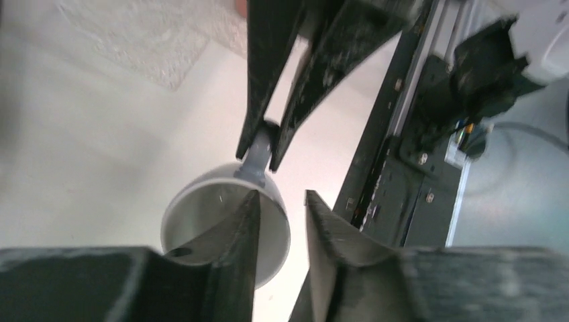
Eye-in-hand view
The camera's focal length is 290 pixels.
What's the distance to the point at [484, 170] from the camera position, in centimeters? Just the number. 43
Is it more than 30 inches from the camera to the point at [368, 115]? no
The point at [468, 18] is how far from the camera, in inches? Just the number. 20
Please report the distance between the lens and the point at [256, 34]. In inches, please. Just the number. 4
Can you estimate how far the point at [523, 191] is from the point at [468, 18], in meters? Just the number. 0.31
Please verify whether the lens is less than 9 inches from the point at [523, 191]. no
